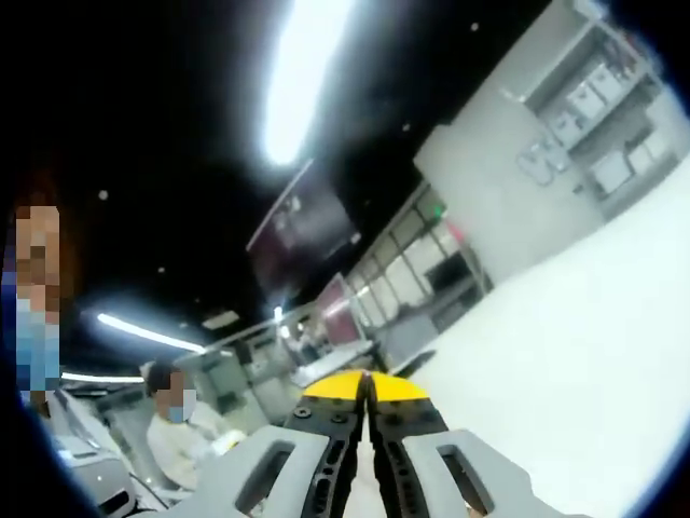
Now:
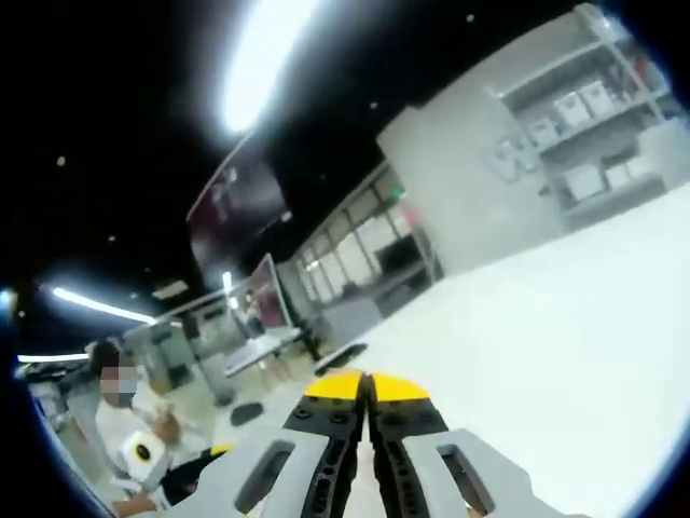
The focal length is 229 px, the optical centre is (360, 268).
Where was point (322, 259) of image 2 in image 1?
[373, 284]
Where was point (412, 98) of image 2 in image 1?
[440, 116]
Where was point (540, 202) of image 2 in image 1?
[576, 200]
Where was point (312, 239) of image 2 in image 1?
[360, 265]
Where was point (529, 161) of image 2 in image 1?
[559, 161]
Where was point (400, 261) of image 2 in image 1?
[450, 280]
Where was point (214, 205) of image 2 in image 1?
[277, 233]
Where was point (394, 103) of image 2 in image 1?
[424, 122]
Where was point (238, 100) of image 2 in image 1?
[279, 135]
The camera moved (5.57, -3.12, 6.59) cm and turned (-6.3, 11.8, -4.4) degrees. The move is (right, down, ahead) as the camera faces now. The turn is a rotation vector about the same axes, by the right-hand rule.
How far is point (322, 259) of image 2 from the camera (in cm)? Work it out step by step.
In image 1: (373, 284)
Lens distortion: small
Without the rotation = (373, 284) rotated by (6.3, -11.8, 4.4) degrees = (325, 258)
Parallax in x = 325 − 322 = 3 px, too small to triangulate
Depth by eye ≈ 542.3 cm
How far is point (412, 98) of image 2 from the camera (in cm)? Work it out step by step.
In image 1: (440, 116)
Lens distortion: too large to triangulate
Depth by eye ≈ 220.0 cm
